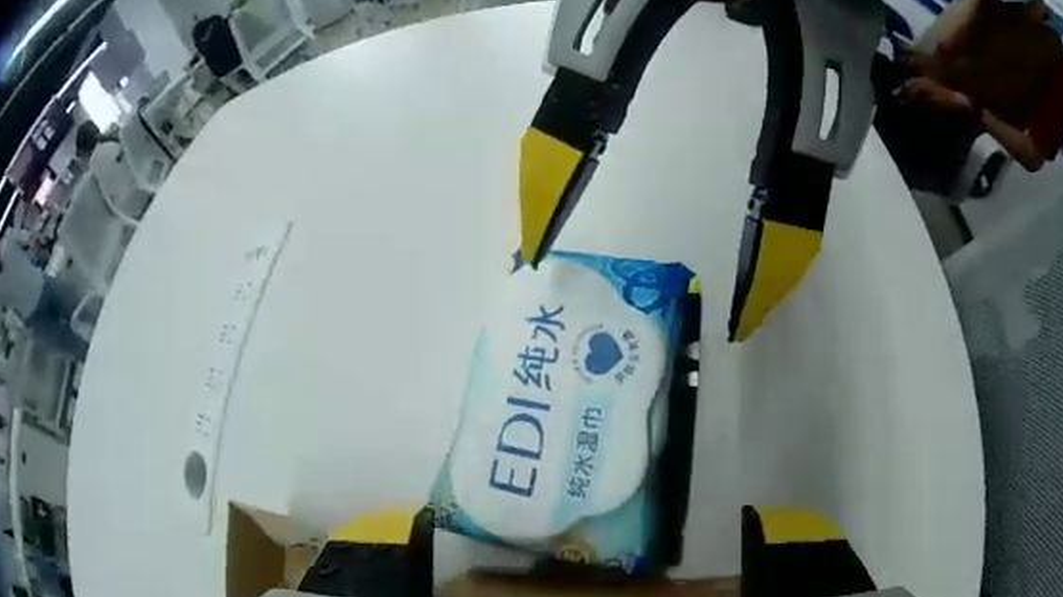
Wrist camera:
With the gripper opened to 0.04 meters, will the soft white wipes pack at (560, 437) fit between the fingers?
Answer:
No
